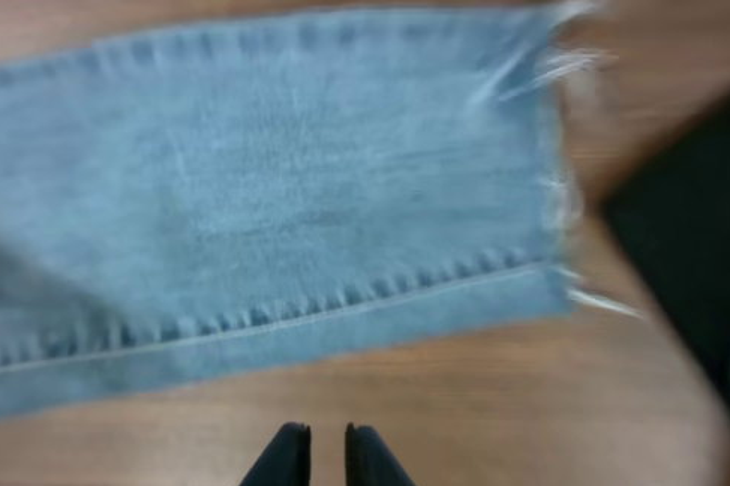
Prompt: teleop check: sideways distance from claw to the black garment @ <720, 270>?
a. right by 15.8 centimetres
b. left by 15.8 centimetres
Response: a

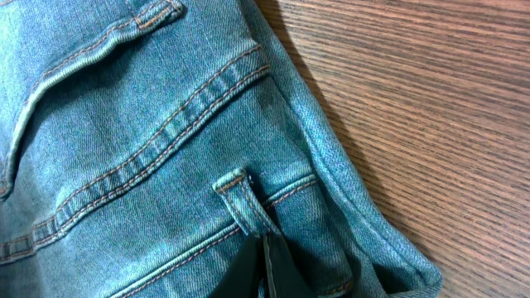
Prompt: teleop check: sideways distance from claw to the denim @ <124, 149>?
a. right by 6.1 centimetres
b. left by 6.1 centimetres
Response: b

